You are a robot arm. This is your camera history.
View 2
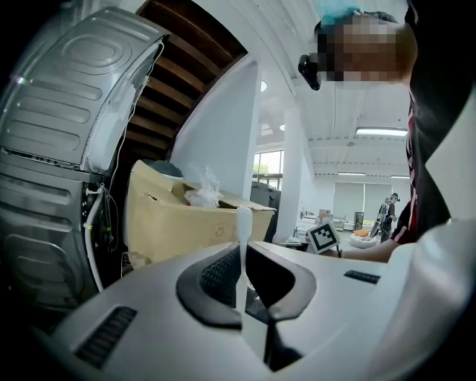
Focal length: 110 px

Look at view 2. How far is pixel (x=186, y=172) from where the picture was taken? 1.35 m
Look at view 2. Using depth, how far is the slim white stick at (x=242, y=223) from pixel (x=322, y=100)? 2.49 m
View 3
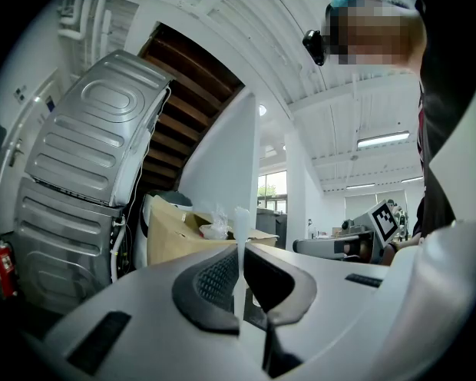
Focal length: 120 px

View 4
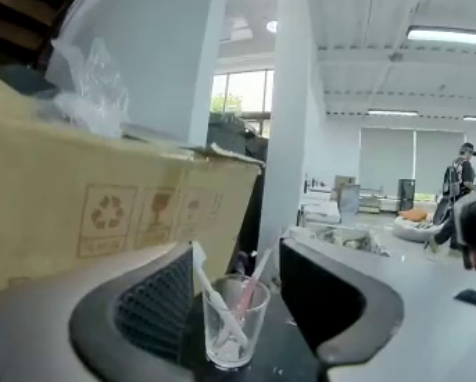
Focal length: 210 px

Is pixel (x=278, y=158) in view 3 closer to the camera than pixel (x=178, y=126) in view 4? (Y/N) N
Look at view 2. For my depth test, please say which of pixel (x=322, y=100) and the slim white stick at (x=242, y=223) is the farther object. pixel (x=322, y=100)
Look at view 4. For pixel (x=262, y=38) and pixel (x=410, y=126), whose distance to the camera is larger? pixel (x=410, y=126)
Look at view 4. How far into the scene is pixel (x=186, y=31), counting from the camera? 0.59 m
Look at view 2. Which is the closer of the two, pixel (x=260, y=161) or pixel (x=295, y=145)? pixel (x=295, y=145)
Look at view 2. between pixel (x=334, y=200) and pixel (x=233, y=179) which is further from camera pixel (x=334, y=200)
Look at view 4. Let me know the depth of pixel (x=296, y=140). 1.33 m
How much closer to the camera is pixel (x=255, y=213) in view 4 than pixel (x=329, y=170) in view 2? 2.22 m
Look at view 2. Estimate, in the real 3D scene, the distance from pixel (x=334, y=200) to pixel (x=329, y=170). 1.65 m
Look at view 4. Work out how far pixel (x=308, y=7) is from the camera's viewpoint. 1.25 m
